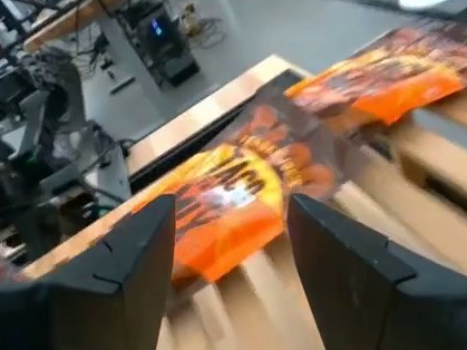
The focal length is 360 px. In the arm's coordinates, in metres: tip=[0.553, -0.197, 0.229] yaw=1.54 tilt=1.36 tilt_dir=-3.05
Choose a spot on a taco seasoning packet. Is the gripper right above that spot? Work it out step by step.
Taco seasoning packet: at (431, 57)
Spot straight below the gripper: (310, 323)
Error right in the picture ~ 0.107 m
Error up in the picture ~ 0.114 m
Picture right, in the arm's axes = (cos(yaw), sin(yaw)) = (cos(1.54), sin(1.54)) = (0.031, 1.000)
Picture up, in the arm's axes = (-sin(yaw), cos(yaw)) = (-1.000, 0.031)
Move = error right * picture right + error up * picture up = 0.107 * (0.031, 1.000) + 0.114 * (-1.000, 0.031) = (-0.111, 0.111) m
New position = tip + move = (0.553, -0.197) + (-0.111, 0.111) = (0.442, -0.086) m
Distance to move = sqrt((-0.111)**2 + 0.111**2) = 0.157 m
Lined up (within 0.02 m)? 0.157 >= 0.02, so no
